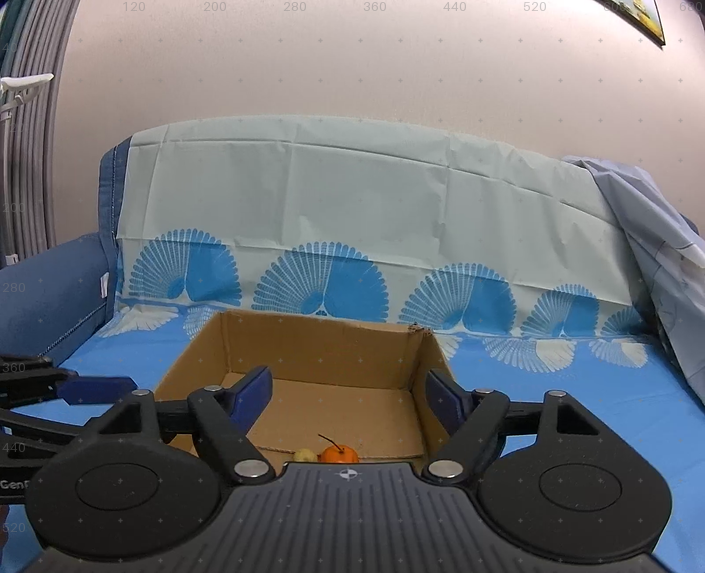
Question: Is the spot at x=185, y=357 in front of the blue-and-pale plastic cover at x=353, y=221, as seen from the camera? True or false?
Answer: True

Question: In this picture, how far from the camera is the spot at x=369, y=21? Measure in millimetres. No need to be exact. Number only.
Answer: 652

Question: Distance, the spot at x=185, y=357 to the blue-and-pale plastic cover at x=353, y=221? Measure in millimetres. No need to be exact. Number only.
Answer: 441

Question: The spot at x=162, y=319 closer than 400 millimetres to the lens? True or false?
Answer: False

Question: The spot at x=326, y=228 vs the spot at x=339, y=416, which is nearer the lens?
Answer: spot at x=339, y=416

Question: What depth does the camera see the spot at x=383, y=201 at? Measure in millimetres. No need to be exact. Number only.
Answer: 653

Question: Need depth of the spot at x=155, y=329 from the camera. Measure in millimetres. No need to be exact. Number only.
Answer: 594

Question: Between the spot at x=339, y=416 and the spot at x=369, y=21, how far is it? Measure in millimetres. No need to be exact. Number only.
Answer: 925

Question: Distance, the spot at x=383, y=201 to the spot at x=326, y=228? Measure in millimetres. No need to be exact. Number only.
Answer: 129

